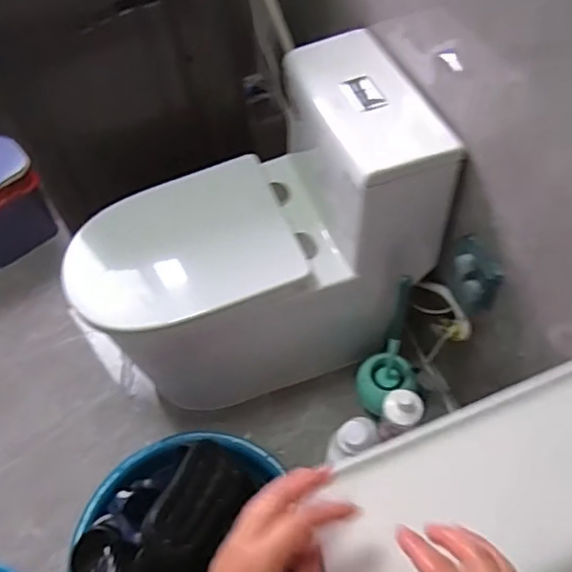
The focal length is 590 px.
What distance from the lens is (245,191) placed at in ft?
4.30

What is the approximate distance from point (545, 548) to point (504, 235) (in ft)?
1.89

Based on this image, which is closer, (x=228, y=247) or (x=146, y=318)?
(x=228, y=247)

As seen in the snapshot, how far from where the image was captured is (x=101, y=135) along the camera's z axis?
1.30 m

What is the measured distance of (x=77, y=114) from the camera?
1260 millimetres

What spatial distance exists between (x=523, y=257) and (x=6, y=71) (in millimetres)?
1021

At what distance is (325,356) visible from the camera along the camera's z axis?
134.3 cm

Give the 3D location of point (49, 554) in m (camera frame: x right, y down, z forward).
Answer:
(-0.502, 0.571, 1.258)

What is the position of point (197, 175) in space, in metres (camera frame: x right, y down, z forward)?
(-0.201, -0.250, 1.321)

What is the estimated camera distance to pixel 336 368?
137.9 cm

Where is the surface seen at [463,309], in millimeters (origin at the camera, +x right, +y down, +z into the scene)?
(337, 45, 1118)

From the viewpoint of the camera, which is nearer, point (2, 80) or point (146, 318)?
point (2, 80)

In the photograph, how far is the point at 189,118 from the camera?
4.296ft

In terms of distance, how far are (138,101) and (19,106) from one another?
242 millimetres

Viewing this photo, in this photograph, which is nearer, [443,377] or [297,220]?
[297,220]

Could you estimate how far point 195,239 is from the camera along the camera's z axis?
141.6cm

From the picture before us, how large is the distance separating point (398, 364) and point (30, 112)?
96.0cm

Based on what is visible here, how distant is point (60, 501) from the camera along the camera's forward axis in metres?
1.32

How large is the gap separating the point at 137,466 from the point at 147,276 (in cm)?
50.5

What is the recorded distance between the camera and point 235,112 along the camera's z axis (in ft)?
4.48

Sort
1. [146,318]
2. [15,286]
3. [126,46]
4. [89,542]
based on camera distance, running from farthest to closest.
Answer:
[15,286] → [146,318] → [126,46] → [89,542]

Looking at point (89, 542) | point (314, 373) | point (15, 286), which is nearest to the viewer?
point (89, 542)

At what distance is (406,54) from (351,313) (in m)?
0.55
